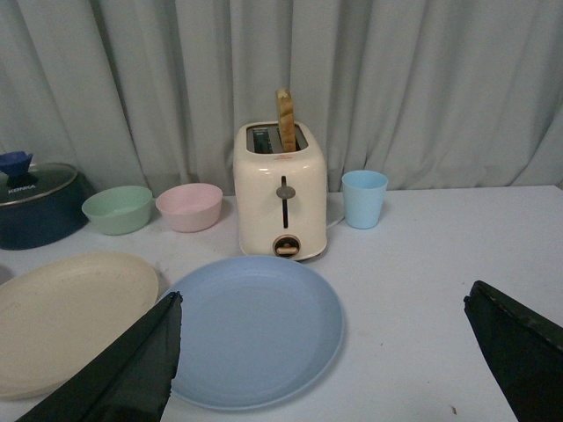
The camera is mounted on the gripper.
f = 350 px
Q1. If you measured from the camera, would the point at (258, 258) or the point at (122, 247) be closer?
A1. The point at (258, 258)

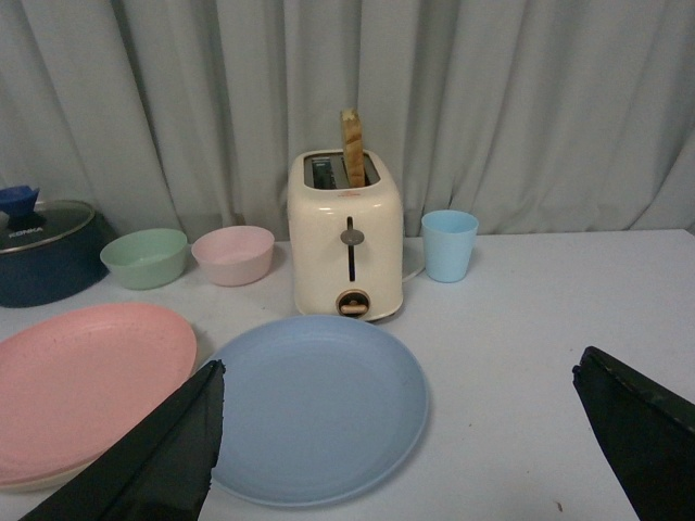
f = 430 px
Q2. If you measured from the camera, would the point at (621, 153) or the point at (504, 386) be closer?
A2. The point at (504, 386)

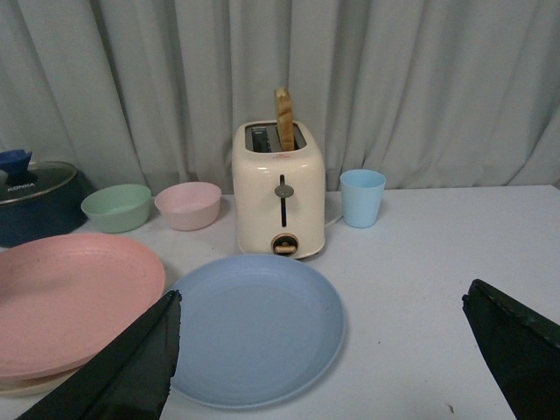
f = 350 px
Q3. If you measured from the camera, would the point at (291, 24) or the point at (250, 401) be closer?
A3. The point at (250, 401)

